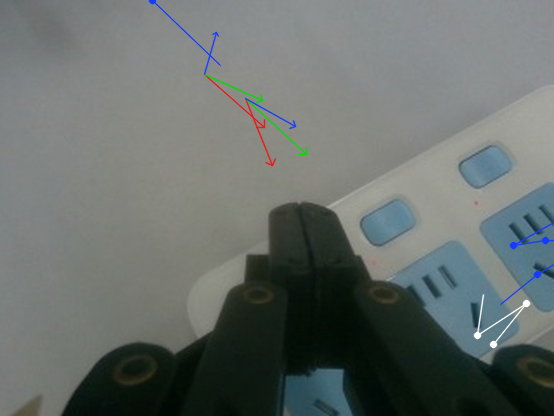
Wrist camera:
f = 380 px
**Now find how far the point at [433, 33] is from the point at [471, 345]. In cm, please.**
14 cm.

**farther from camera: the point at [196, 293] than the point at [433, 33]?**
No.

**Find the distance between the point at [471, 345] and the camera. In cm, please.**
12 cm.

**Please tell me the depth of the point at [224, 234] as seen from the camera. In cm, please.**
16 cm.

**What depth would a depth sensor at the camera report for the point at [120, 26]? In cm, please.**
19 cm.

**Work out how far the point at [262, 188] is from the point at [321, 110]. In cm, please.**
5 cm.

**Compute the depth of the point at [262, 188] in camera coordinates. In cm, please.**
16 cm.

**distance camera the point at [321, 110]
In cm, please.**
17 cm.

